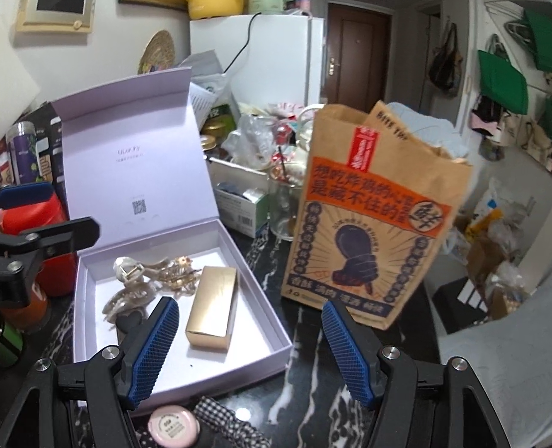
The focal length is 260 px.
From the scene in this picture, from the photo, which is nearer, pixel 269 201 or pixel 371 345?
pixel 371 345

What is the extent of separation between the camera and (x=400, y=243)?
23.2cm

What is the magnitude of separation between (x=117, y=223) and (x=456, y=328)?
1.376m

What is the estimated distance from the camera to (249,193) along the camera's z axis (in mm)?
406

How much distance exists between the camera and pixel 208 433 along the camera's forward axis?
187mm

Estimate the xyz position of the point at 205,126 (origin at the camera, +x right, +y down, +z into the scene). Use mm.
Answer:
(-156, -224, 534)

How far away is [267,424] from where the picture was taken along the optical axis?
20.2cm

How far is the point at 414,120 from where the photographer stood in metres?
0.645

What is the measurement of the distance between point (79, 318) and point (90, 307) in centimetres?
4.9

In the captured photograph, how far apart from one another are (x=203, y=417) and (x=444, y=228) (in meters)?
0.290

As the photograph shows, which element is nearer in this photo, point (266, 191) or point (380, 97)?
point (266, 191)

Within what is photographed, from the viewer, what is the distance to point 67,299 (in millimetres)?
284

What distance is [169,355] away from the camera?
0.820 ft

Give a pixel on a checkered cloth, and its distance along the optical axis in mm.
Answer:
(233, 432), 173 mm

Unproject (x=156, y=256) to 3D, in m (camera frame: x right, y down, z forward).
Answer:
(-0.178, 0.048, 0.351)

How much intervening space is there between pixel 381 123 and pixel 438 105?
7.307 ft

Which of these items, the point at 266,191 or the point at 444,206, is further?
the point at 266,191

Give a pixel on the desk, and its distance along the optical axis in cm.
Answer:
[297,388], 23.8 cm

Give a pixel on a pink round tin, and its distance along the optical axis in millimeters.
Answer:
(173, 426), 171 millimeters

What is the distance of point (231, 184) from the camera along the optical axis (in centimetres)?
42.1
